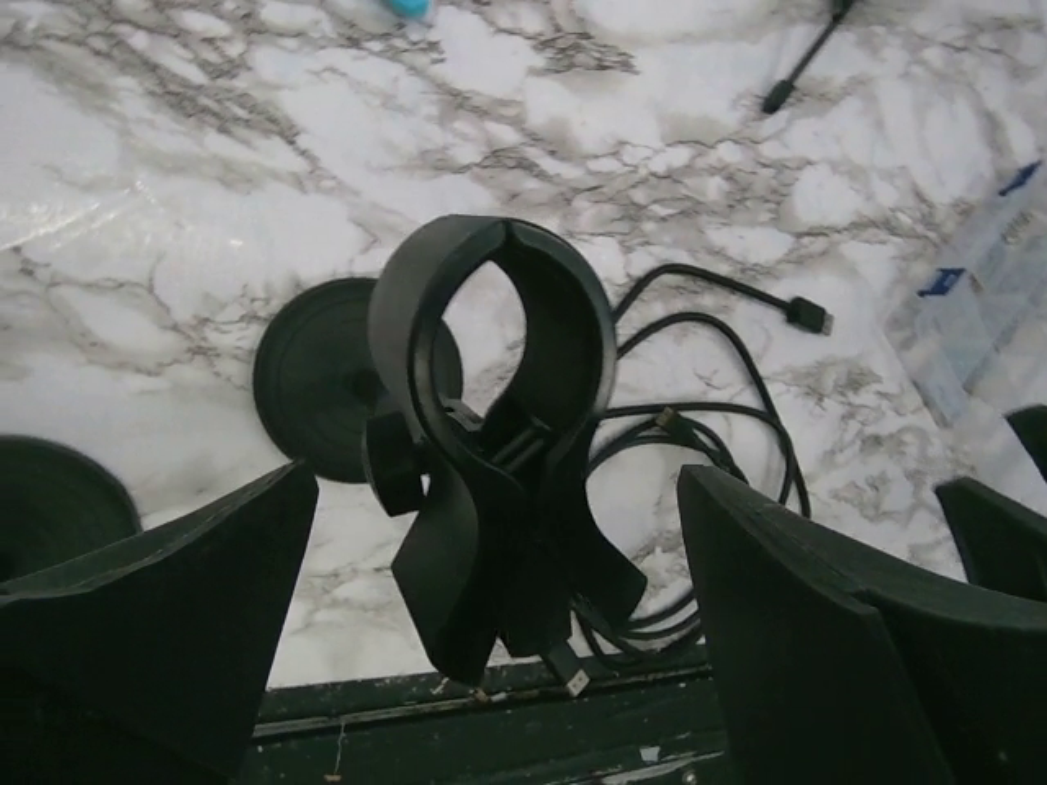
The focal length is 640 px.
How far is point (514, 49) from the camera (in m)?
0.36
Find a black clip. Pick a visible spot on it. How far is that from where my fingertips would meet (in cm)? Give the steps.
Where the fingertips would meet: pixel (500, 481), depth ≈ 14.9 cm
Black clip: pixel (503, 547), depth ≈ 13.2 cm
Ahead = object depth - fingertip depth = 13.2 - 14.9 = -1.7 cm
Right of the fingertips ≈ 0.1 cm
Down from the fingertips ≈ 1.1 cm
Distance = √(ahead² + right² + down²) = √((-1.7)² + 0.1² + 1.1²) = 2.0 cm
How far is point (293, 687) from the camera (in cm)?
35.6
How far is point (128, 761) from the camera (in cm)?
7.8
